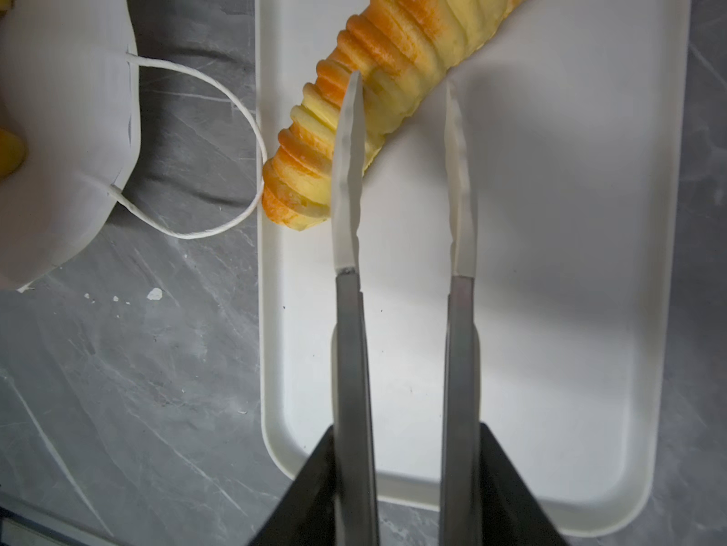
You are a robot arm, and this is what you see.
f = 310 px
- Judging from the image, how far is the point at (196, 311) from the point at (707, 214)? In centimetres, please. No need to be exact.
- 31cm
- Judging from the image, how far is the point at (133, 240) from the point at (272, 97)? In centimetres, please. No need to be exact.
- 14cm
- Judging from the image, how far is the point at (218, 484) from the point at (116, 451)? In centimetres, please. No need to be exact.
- 9cm
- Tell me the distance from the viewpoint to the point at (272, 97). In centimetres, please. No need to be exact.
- 20cm
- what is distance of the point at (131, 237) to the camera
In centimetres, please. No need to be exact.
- 25cm
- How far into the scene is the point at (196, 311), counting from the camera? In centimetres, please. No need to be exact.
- 23cm
